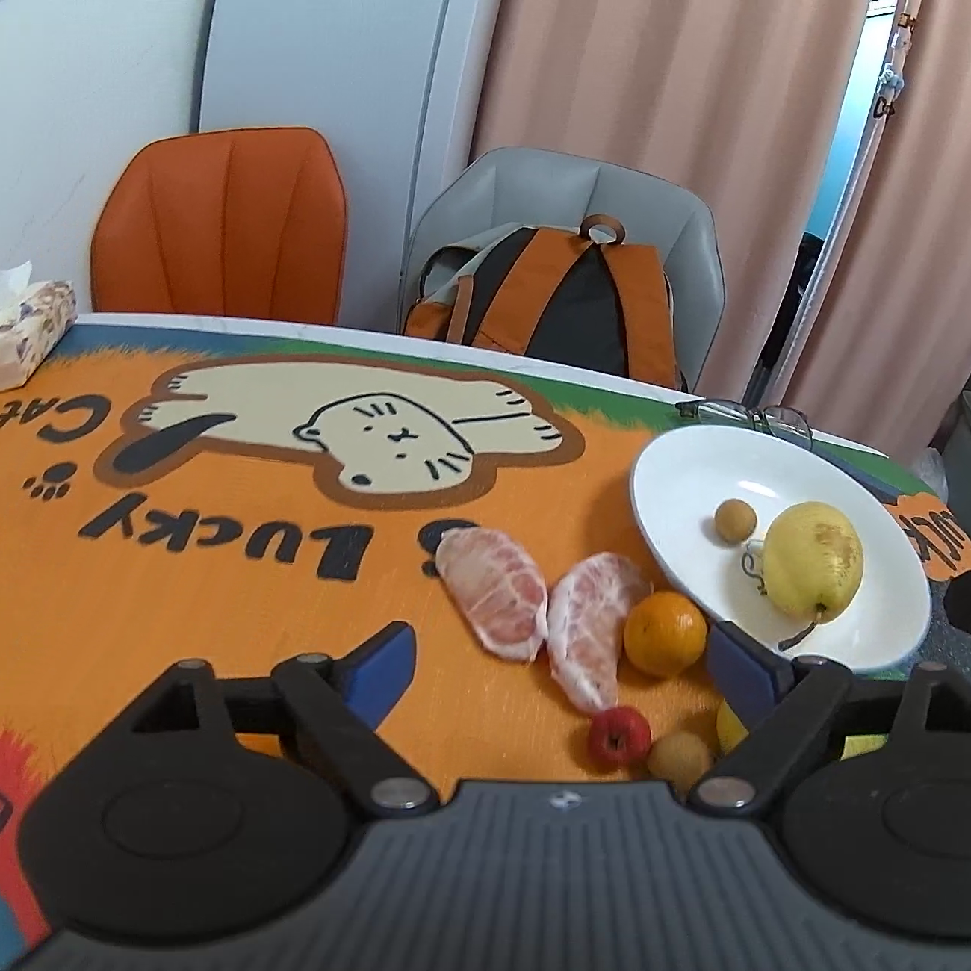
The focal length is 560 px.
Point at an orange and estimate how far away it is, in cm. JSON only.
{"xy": [666, 628], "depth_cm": 24.0}
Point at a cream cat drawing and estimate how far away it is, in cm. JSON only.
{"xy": [392, 436], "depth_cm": 35.7}
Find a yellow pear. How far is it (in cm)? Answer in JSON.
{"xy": [812, 544], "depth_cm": 26.7}
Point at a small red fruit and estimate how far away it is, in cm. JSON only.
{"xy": [621, 736], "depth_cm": 20.7}
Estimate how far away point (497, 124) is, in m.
1.170
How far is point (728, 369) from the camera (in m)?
1.638
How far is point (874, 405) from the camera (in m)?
1.701
